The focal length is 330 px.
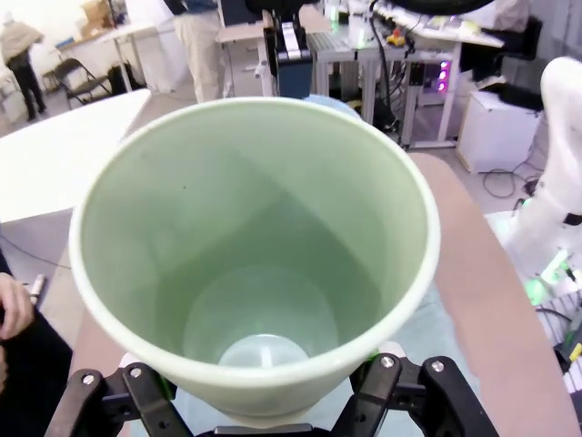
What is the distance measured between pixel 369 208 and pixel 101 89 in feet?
13.154

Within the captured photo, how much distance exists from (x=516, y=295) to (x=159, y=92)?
3.700 m

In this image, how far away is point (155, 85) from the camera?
311.0 cm

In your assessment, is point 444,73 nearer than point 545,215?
No

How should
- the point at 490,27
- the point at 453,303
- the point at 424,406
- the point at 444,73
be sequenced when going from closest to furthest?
the point at 424,406
the point at 453,303
the point at 490,27
the point at 444,73

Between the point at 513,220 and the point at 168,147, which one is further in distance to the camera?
the point at 513,220

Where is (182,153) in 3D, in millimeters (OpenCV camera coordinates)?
(-38, -27, 117)

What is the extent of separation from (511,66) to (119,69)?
3.976m

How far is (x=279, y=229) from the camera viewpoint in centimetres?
14.9

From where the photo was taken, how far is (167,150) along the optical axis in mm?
112

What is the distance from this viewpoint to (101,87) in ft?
10.281

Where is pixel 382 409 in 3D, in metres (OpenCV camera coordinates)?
(0.027, 0.051, 0.079)

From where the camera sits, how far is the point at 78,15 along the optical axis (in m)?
2.846

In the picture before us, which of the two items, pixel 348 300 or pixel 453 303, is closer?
pixel 348 300

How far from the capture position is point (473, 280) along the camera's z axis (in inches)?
14.85

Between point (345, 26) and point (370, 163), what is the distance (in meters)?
2.248

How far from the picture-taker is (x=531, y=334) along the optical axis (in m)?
0.310

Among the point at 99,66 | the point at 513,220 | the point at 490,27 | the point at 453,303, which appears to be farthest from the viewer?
the point at 99,66

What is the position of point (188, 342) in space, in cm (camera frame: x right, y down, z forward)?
(-4.6, 5.7, 14.9)

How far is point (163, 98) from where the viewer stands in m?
3.132

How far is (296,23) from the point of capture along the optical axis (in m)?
0.230

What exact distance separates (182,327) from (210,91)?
7.026 ft

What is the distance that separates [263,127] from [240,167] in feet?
0.065
